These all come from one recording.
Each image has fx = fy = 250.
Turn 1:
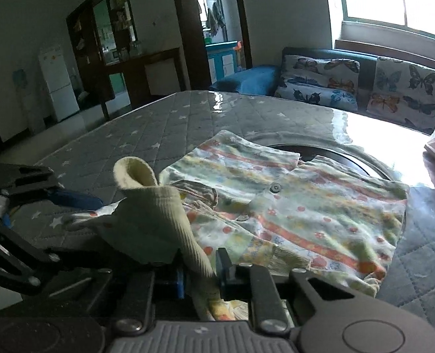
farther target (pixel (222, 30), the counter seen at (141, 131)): Pixel (222, 30).
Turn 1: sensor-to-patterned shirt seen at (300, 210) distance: 0.9 ft.
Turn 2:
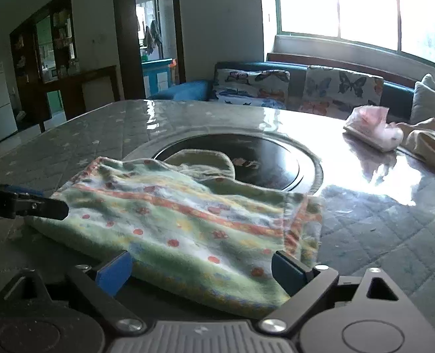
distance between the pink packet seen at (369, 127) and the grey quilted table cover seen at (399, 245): 1.0 ft.
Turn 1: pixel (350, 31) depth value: 6.1 ft.
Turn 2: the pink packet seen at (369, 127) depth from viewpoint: 1.4 ft.
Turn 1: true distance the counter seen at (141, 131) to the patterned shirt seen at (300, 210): 1.4 ft.
